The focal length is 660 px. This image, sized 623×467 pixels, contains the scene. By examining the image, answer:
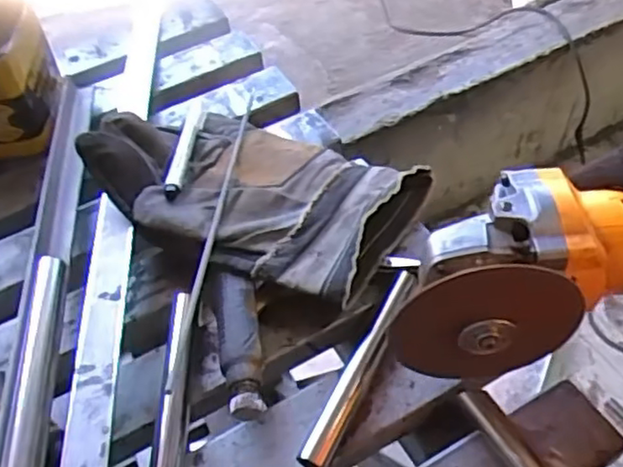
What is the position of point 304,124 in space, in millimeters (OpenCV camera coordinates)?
(-6, -92, 561)

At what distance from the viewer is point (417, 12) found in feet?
5.771

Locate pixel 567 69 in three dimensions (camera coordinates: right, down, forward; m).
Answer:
(0.573, -0.368, 1.481)

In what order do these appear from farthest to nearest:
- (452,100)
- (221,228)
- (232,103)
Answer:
(452,100) > (232,103) > (221,228)

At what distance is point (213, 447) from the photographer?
1.251 ft

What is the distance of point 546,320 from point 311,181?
20.8 cm

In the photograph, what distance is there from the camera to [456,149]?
4.751 ft

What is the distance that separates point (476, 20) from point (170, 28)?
125.6cm

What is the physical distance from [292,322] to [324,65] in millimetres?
1261

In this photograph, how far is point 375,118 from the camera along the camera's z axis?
1.307 meters

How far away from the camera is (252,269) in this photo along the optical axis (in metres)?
0.423

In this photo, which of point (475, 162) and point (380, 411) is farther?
point (475, 162)

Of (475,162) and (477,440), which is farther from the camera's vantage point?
(475,162)

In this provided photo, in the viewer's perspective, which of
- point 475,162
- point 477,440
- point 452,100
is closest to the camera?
point 477,440

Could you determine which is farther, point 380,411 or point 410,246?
point 410,246

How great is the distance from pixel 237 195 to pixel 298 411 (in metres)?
0.161

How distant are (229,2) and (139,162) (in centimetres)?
149.0

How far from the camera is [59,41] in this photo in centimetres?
191.8

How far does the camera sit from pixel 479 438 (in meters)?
0.370

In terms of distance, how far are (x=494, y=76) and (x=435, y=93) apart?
0.459ft

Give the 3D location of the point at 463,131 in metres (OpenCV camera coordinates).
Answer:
(0.323, -0.218, 1.409)

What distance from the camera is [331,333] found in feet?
1.424

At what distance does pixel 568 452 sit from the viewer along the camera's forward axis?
1.187ft
